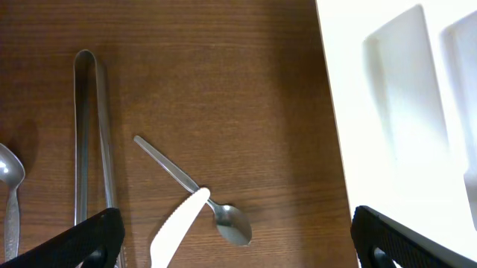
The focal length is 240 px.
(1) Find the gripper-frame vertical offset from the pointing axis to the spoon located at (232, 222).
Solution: down by 3.6 inches
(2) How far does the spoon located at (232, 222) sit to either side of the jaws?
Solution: left by 0.2 inches
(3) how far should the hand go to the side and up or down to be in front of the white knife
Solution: left by 2.4 inches; down by 4.1 inches
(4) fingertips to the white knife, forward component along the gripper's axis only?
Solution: approximately 3.3 inches
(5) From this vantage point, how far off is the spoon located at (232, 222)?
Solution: approximately 8.4 inches
